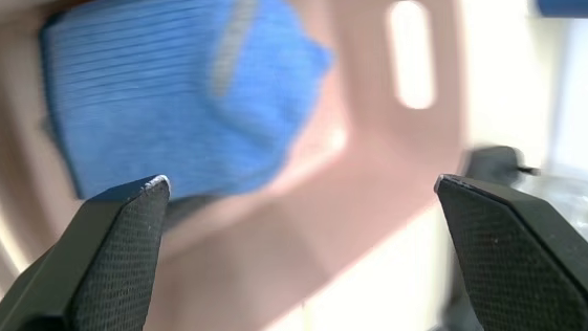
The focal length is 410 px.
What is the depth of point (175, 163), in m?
0.18
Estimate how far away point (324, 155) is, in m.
0.30
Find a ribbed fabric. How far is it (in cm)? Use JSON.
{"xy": [187, 79], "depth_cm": 16.6}
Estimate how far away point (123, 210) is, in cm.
7.4
